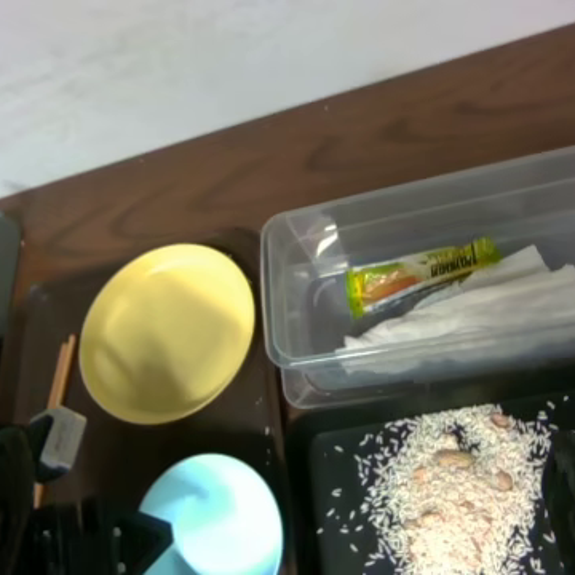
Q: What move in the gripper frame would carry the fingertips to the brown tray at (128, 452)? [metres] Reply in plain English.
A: Shift 0.142 m left, 0.266 m down and 0.295 m forward.
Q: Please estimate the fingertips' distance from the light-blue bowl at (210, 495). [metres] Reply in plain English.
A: About 0.361 m.
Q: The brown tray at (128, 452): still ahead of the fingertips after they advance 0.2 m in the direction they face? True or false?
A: true
